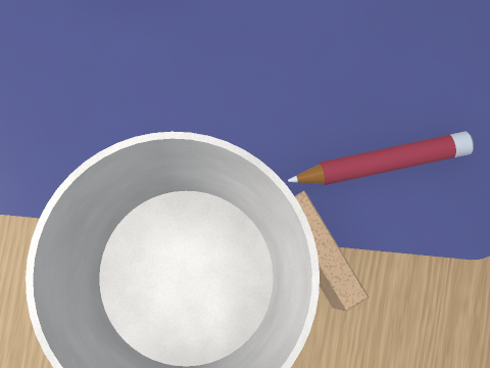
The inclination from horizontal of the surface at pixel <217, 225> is 0°.
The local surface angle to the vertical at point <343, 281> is 90°.
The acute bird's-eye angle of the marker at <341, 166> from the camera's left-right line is 12°.
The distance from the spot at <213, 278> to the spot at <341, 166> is 9.3 centimeters.
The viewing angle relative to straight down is 8°.
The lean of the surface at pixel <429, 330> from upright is 90°.
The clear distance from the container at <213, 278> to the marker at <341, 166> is 2.7 centimeters.
